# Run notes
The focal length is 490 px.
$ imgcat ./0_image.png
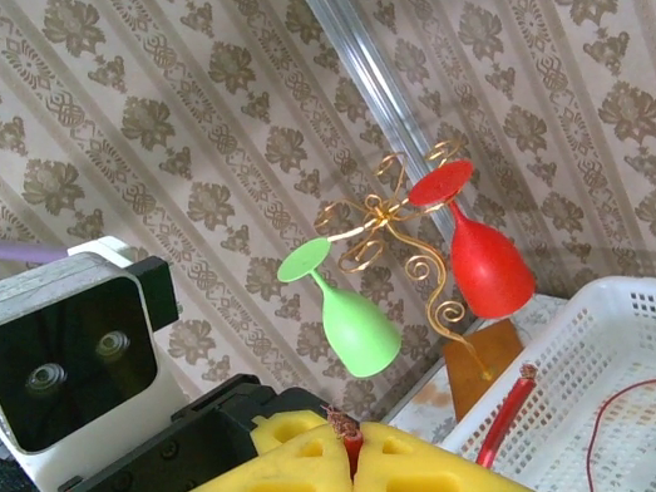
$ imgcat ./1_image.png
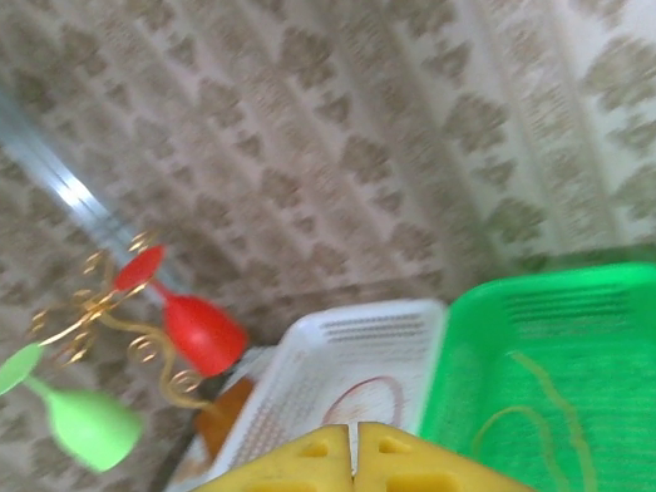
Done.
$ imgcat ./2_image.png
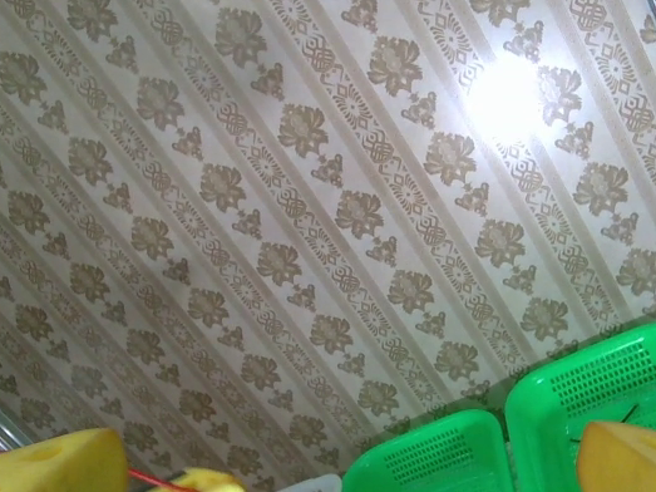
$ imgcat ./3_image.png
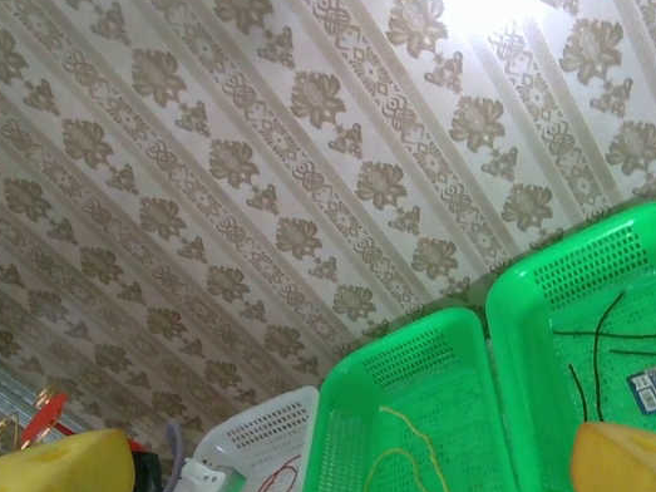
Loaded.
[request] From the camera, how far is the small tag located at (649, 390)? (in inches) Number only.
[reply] 19.6
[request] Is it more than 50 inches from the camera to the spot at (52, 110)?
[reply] No.
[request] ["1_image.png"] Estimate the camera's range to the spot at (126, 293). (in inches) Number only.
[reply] 22.6
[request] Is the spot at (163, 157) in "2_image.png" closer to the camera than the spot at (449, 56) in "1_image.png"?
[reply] No.
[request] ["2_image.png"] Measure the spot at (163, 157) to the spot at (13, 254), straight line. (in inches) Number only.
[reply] 12.4
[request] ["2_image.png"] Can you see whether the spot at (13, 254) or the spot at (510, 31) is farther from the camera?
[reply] spot at (13, 254)
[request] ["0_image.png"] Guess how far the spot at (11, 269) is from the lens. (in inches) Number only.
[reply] 23.7
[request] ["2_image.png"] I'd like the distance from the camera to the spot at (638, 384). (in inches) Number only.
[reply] 25.5
